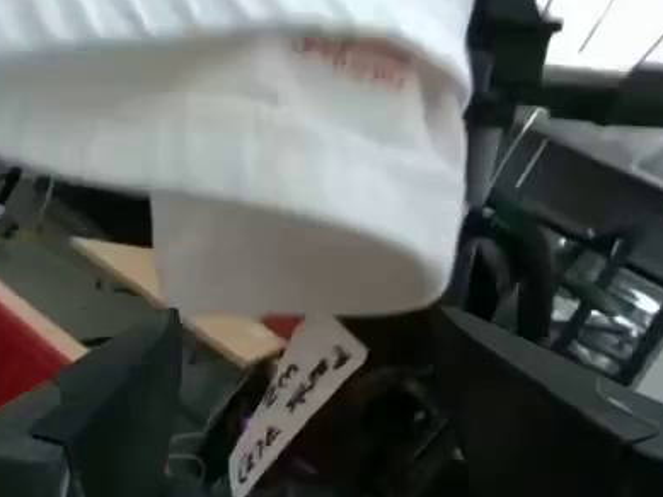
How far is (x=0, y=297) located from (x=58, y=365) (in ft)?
0.371

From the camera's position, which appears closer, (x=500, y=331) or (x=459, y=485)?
(x=500, y=331)

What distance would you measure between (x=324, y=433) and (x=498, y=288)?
9.8 cm

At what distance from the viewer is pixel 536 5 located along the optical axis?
0.735ft

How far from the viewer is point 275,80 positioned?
110 mm

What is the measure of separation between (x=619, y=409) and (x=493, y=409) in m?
0.019

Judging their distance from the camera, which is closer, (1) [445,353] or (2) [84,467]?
(2) [84,467]

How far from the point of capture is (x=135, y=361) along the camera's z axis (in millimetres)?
78

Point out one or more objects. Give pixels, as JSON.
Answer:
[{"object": "tag", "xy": [292, 402]}]

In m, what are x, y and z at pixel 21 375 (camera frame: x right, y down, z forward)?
(-0.314, 0.129, 0.521)

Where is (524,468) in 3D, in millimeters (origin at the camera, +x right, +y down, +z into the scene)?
(26, 30, 79)

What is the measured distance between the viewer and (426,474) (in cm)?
24.8

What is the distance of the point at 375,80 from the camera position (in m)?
0.118

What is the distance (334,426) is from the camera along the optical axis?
0.250m

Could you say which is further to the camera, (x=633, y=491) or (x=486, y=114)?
(x=486, y=114)

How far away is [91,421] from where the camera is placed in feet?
0.199

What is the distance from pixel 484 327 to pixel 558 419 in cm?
2.8

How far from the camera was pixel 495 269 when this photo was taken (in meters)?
0.236
